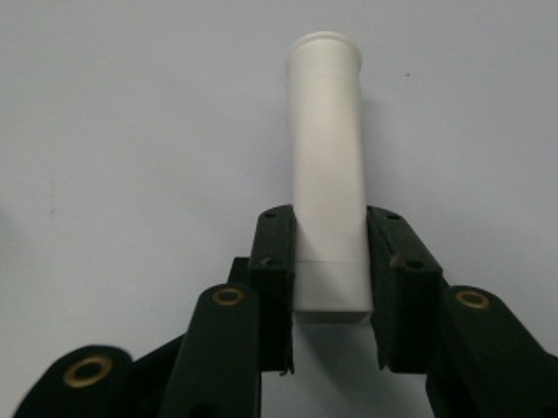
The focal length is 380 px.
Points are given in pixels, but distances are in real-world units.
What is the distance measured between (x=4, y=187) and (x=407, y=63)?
0.17m

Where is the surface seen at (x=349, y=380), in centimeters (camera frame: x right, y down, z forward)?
(2.0, 4.8, 10.5)

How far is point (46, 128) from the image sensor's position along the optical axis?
0.16 meters

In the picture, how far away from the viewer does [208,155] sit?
0.471 ft

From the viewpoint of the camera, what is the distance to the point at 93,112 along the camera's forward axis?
0.16m

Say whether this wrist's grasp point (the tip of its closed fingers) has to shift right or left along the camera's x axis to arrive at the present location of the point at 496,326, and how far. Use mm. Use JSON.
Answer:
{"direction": "right", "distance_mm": 23}

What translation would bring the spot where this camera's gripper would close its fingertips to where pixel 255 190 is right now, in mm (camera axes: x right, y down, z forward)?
(-21, -13, 23)

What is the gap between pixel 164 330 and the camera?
4.55 inches

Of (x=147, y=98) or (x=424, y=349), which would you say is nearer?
(x=424, y=349)

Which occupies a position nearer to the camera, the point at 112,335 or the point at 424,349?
the point at 424,349

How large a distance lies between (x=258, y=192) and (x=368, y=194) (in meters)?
0.04

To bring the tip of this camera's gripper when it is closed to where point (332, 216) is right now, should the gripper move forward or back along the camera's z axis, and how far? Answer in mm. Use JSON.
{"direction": "back", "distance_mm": 18}

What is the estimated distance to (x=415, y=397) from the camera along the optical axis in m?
0.10

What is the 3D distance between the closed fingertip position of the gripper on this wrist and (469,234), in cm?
5.1

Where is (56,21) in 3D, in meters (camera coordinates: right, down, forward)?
(-0.110, -0.093, 0.190)

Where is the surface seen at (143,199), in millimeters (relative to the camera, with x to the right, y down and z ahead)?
(-48, -3, 137)

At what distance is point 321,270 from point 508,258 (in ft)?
0.22

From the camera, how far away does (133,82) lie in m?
0.17

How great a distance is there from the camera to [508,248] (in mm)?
118

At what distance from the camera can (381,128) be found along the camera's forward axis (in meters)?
0.14

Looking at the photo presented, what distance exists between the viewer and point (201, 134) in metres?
0.15

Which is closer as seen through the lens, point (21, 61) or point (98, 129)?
point (98, 129)

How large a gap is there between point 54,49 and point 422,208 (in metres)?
0.18

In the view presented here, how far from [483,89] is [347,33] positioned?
6.3 cm

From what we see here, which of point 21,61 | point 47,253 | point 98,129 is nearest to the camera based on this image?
point 47,253

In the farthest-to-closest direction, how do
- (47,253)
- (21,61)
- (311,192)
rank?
1. (21,61)
2. (47,253)
3. (311,192)
